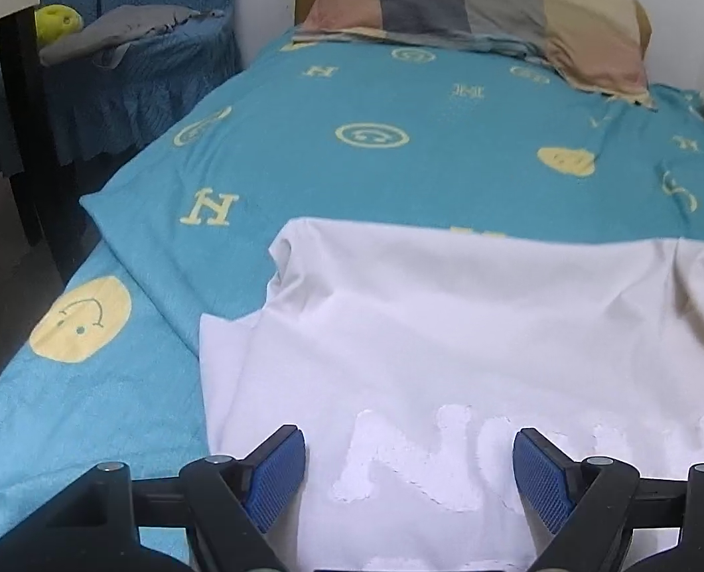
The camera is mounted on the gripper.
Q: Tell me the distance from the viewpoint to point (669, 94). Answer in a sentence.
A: The camera is 82.4 cm from point (669, 94).
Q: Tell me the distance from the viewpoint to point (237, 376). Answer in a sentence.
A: The camera is 20.4 cm from point (237, 376).
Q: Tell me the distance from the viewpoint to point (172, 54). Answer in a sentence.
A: The camera is 81.4 cm from point (172, 54).
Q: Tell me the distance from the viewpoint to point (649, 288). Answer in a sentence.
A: The camera is 25.2 cm from point (649, 288).
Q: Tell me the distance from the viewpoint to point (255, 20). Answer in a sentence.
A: The camera is 114.0 cm from point (255, 20).
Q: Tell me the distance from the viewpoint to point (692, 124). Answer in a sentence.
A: The camera is 70.0 cm from point (692, 124).
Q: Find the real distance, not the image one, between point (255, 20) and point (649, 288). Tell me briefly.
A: 120.1 cm
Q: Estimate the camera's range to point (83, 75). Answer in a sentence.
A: It's about 78.7 cm away.
